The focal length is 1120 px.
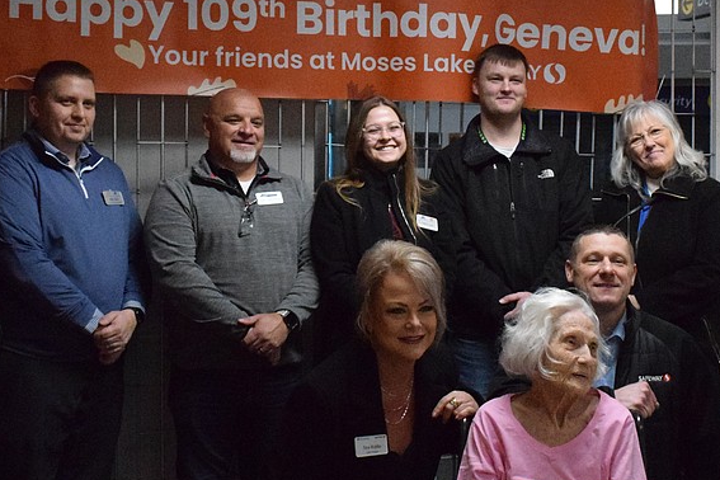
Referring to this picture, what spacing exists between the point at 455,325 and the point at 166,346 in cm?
96

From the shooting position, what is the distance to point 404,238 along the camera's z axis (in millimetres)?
3579

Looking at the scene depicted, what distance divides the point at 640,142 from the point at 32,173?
6.30 feet

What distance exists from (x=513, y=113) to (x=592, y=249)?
0.83 m

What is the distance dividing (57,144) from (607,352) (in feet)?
5.64

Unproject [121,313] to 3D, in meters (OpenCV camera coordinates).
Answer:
(-0.69, 0.21, 3.38)

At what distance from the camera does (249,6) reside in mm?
3805

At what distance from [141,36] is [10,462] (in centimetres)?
139

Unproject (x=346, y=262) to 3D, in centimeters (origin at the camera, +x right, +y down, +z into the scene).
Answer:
(-4, 7, 355)

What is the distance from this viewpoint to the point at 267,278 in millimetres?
3534

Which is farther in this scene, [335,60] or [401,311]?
[335,60]

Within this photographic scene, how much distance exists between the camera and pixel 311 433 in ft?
8.58

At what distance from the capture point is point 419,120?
419 cm

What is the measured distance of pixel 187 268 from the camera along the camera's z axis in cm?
346

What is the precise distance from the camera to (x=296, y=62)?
3.85 m

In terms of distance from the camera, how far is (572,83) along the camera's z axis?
161 inches

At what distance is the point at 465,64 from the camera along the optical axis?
399 cm

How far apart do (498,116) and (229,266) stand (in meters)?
1.02

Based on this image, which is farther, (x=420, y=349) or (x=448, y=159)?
(x=448, y=159)

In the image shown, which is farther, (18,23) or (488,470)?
(18,23)

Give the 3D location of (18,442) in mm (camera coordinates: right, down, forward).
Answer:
(-953, 569, 3289)
